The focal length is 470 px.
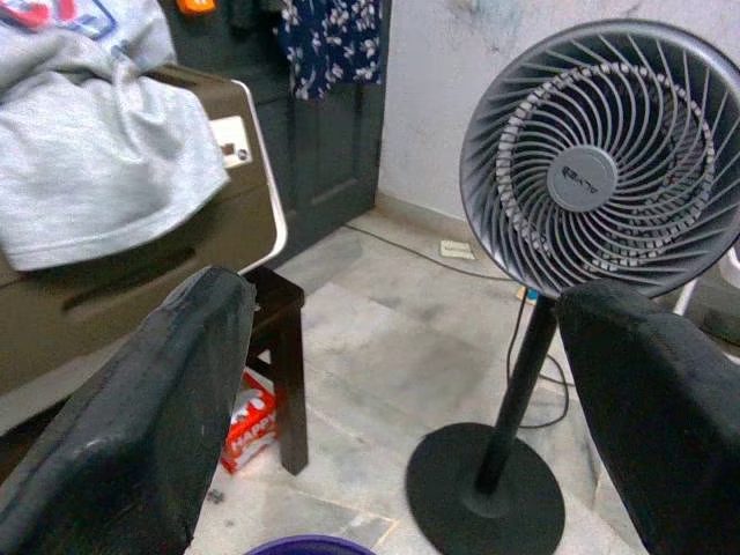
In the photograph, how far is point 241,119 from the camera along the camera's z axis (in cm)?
51.6

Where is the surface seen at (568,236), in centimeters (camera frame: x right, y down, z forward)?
(20.7, -4.0, 48.4)

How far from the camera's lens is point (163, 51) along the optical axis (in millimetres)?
560

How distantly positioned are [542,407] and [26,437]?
0.945 m

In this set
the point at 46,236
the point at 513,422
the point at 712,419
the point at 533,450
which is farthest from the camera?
the point at 533,450

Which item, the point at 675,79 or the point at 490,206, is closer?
the point at 675,79

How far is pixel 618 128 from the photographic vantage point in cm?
43.4

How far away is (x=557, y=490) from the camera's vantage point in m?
0.878

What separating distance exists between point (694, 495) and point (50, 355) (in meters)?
0.466

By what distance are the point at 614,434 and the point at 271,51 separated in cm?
119.9

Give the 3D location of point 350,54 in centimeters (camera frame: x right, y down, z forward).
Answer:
(-4.8, -58.6, 123.9)

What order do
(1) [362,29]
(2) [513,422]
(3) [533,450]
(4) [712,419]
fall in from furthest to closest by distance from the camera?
(1) [362,29] > (3) [533,450] > (2) [513,422] > (4) [712,419]

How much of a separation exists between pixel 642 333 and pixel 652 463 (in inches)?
0.76

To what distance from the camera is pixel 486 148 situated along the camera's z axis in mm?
512

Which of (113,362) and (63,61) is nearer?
(113,362)

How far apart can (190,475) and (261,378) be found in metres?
0.940

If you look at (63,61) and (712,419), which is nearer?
(712,419)

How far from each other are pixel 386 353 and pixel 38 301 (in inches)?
33.59

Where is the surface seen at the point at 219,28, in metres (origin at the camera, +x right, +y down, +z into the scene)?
(-0.313, -0.517, 0.972)

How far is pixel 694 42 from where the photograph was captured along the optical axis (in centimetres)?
39.0

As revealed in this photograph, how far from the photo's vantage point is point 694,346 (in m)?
0.069

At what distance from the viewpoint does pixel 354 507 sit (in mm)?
858

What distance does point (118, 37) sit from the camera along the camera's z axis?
50.1 centimetres
